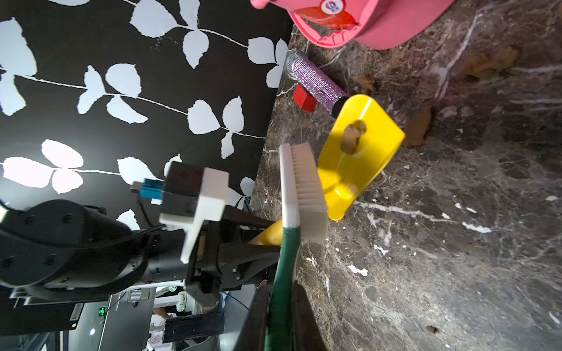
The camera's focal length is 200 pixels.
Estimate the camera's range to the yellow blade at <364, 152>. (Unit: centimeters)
About 14.9 centimeters.

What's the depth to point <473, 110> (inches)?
Looks like 6.9 inches.

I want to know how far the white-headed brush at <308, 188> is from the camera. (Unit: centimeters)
Maybe 12.7 centimeters.

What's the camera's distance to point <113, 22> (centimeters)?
Roughly 48.4 centimeters.

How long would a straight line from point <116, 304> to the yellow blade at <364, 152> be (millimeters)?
About 1052 millimeters.

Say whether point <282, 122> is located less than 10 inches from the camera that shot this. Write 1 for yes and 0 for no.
0

